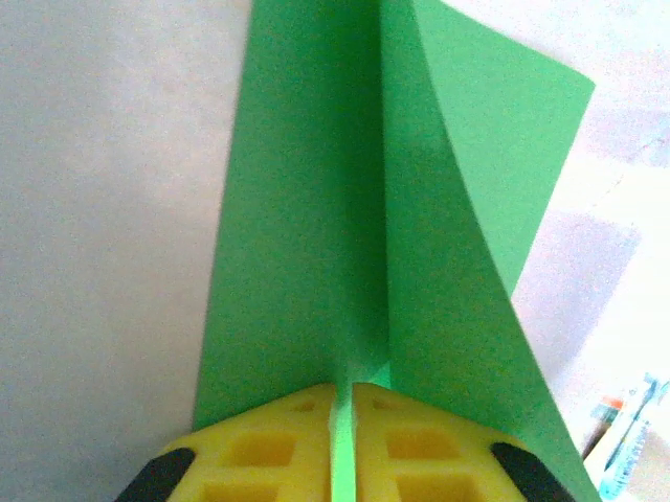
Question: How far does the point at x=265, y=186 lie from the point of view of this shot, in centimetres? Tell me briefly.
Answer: The depth at the point at x=265, y=186 is 6.3 cm.

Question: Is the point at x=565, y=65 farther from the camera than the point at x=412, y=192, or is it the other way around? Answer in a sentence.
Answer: In this photo, of the point at x=565, y=65 and the point at x=412, y=192, the more distant one is the point at x=565, y=65.

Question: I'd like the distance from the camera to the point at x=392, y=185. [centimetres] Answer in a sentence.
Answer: The camera is separated from the point at x=392, y=185 by 7.6 cm.

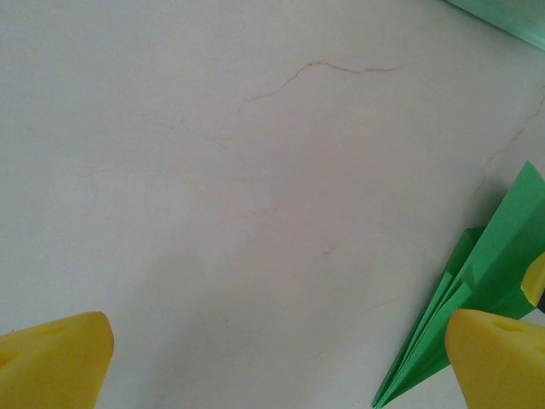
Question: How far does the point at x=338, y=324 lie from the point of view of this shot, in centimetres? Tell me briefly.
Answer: The depth at the point at x=338, y=324 is 20.4 cm.

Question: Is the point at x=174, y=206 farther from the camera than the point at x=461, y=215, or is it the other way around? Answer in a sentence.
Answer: In this photo, of the point at x=174, y=206 and the point at x=461, y=215, the more distant one is the point at x=461, y=215.

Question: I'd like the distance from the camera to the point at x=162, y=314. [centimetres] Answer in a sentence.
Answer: The camera is separated from the point at x=162, y=314 by 17.8 cm.

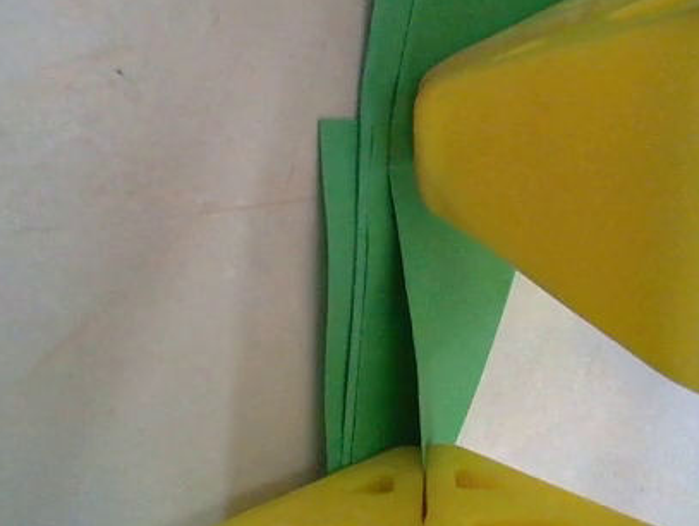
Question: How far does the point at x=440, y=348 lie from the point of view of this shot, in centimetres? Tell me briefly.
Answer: The depth at the point at x=440, y=348 is 9.5 cm.

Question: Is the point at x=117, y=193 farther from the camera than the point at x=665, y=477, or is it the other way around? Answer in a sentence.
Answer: In this photo, of the point at x=117, y=193 and the point at x=665, y=477, the more distant one is the point at x=665, y=477.

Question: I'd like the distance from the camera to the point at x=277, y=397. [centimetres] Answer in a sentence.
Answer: The camera is separated from the point at x=277, y=397 by 8.0 cm.

